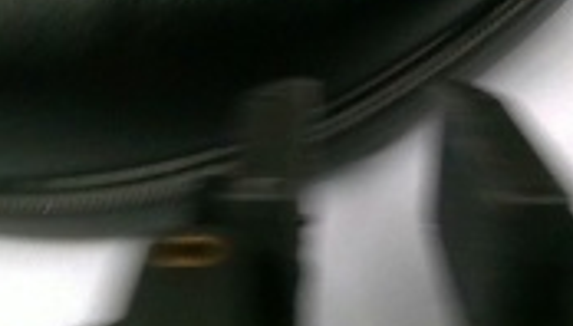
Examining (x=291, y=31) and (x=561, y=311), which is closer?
(x=561, y=311)

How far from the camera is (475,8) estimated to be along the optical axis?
0.450 feet

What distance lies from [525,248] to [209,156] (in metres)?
0.06

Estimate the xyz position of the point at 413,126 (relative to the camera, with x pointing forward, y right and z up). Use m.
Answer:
(0.162, 0.029, 0.008)

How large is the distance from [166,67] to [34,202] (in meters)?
0.04

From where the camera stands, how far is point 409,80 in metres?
0.13

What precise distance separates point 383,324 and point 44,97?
3.07 inches

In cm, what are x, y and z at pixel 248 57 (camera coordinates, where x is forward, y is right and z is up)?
(12.7, -0.7, 1.9)

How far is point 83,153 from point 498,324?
8.2cm

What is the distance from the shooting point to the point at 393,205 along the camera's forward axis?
155 millimetres

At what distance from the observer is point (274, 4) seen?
0.414 feet

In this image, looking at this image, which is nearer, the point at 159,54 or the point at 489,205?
the point at 489,205

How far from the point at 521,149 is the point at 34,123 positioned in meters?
0.09

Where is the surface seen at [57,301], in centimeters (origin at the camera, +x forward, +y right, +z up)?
(14.8, -4.6, -2.7)

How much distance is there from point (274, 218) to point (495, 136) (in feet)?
0.10

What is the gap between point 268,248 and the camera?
0.244 feet

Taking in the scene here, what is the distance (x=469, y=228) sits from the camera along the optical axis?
0.273ft

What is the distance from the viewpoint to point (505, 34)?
0.448ft

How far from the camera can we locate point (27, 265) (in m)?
0.15

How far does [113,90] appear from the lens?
0.414 feet

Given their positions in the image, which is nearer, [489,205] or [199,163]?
[489,205]
